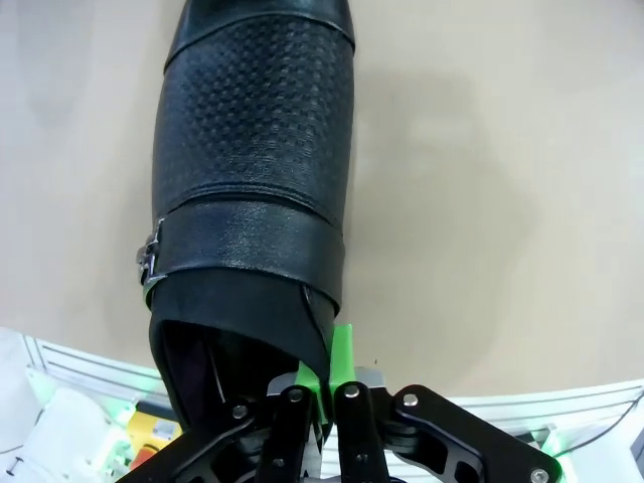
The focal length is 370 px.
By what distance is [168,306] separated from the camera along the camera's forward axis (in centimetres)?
10.6

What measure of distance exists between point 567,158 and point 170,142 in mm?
199

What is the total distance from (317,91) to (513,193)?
122 millimetres

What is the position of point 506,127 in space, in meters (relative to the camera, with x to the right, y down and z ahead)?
(0.094, -0.063, 0.167)

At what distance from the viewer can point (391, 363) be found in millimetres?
221

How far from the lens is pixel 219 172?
116 mm

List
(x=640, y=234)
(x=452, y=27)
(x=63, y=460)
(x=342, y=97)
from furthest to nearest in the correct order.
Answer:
(x=63, y=460), (x=640, y=234), (x=452, y=27), (x=342, y=97)

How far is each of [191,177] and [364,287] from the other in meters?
0.12

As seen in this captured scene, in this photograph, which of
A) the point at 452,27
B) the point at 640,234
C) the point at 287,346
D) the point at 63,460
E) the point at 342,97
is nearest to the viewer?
the point at 287,346

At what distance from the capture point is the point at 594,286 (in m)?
0.20

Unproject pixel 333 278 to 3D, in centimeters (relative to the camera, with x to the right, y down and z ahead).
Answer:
(0.3, 1.0, 12.4)

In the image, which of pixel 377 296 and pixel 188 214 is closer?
pixel 188 214

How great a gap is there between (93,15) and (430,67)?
19.7 centimetres

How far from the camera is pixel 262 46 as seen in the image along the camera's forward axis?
119 millimetres

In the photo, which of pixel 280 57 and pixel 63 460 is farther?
pixel 63 460

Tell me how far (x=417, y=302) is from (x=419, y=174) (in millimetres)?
73

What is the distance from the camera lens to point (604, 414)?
16.06 inches

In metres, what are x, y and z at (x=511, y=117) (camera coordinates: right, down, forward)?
(0.097, -0.069, 0.165)

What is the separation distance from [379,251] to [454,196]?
1.95 inches

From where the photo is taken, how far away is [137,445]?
387mm

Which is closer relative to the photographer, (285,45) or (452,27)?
(285,45)

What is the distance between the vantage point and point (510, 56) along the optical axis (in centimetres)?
15.4

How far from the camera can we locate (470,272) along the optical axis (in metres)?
0.20
